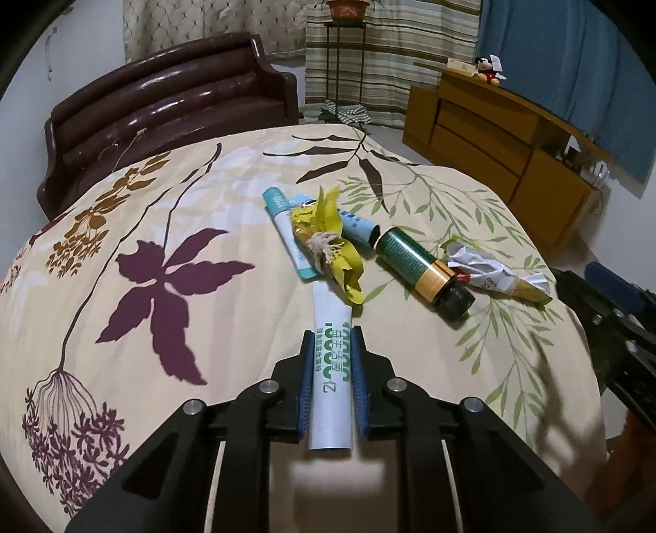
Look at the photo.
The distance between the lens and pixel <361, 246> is 171 mm.
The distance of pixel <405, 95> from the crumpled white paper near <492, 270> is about 2174 mm.
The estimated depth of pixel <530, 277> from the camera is 143 mm.
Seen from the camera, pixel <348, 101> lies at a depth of 1690 mm.
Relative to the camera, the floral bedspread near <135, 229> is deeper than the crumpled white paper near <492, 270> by 44 mm.
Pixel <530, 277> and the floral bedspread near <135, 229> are 343 mm apart.
